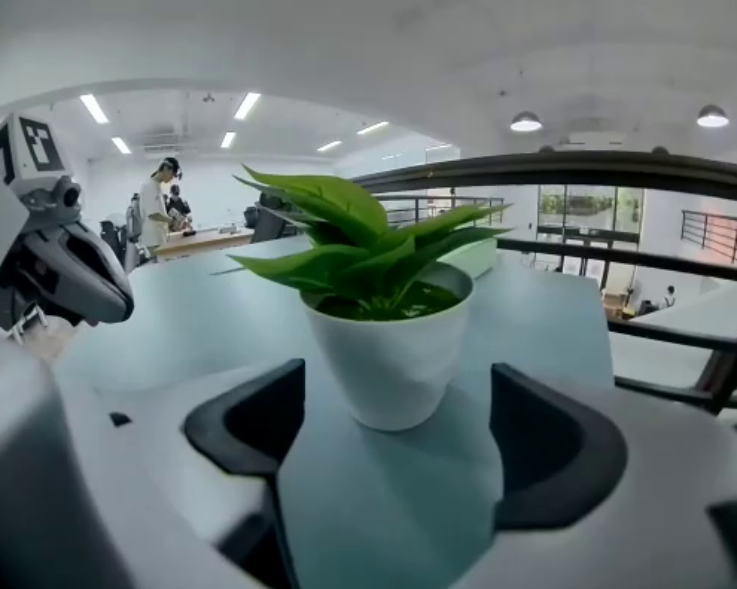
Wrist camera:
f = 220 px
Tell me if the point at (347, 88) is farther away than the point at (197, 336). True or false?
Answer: true
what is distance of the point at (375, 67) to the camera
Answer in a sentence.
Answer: Relative to the camera, the point at (375, 67) sits at a depth of 2.09 m.
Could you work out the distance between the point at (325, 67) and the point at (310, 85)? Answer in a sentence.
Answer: A straight line from the point at (325, 67) to the point at (310, 85) would be 0.33 m long.
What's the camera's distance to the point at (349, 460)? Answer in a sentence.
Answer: The point at (349, 460) has a depth from the camera of 0.13 m.
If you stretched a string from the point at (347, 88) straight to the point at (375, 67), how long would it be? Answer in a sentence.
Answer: A straight line from the point at (347, 88) to the point at (375, 67) would be 0.63 m long.
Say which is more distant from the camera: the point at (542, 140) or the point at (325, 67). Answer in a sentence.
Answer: Comparing the point at (542, 140) with the point at (325, 67), the object at greater depth is the point at (542, 140).
